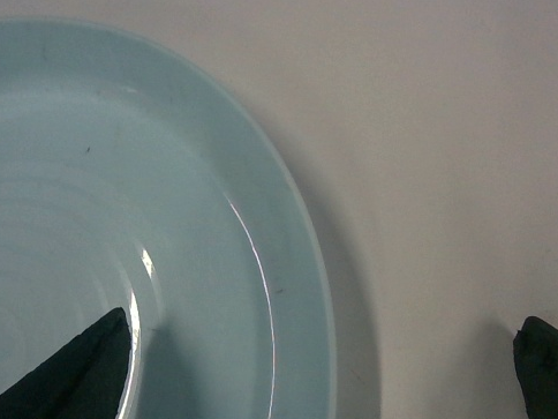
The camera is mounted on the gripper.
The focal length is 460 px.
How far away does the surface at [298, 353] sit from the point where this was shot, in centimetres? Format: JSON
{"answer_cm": 10.1}
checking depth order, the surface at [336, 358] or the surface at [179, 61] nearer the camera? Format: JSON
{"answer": "surface at [336, 358]"}
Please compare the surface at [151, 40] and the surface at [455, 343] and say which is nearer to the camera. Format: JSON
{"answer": "surface at [455, 343]"}
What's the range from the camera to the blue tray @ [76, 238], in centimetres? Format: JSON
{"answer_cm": 11.8}
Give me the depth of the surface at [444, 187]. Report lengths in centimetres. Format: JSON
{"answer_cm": 11.4}
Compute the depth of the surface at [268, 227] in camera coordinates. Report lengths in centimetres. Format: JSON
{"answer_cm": 11.0}
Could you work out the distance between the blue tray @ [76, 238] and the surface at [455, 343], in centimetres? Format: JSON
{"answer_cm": 9.6}
